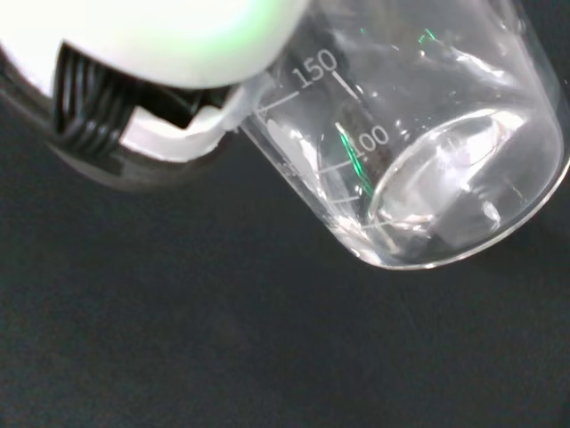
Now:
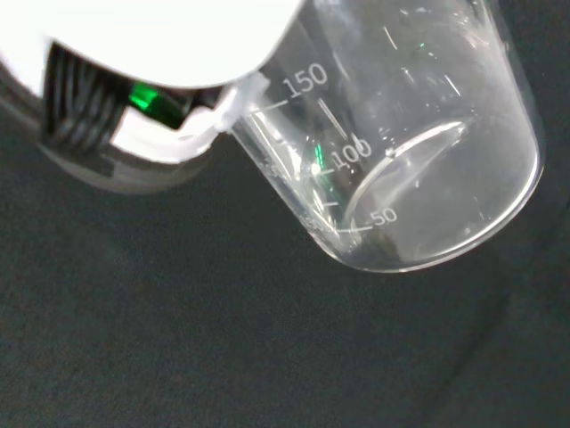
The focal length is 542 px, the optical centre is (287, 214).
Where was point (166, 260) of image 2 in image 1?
[181, 301]
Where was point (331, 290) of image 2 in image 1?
[373, 311]
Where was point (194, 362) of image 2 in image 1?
[225, 412]
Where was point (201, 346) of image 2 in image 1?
[231, 392]
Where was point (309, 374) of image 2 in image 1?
[365, 415]
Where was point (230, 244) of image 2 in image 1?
[247, 275]
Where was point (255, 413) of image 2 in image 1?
out of view
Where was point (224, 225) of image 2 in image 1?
[238, 255]
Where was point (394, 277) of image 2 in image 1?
[447, 288]
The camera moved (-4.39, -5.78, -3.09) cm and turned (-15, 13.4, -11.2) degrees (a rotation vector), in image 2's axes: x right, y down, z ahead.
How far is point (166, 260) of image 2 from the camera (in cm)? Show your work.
In image 1: (181, 301)
Lens distortion: small
Without the rotation = (181, 301) rotated by (15, -13.4, 11.2) degrees = (39, 122)
Parallax in y = 122 - 260 = -138 px
Pixels from centre = 122 - 214 = -92 px
Depth = (focal length * move down - pixels from centre * move ahead) / parallax = (542 * (-5.78) - (-92) * (-3.09)) / (-138) = (-3132.76 - 284.28) / (-138) = -3417.04 / (-138) = 24.8 cm
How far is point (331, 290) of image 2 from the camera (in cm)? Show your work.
In image 1: (373, 311)
Lens distortion: small
Without the rotation = (373, 311) rotated by (15, -13.4, 11.2) degrees = (239, 170)
Parallax in y = 170 - 290 = -120 px
Pixels from centre = 170 - 214 = -44 px
Depth = (focal length * move down - pixels from centre * move ahead) / parallax = (542 * (-5.78) - (-44) * (-3.09)) / (-120) = (-3132.76 - 135.96) / (-120) = -3268.72 / (-120) = 27.2 cm
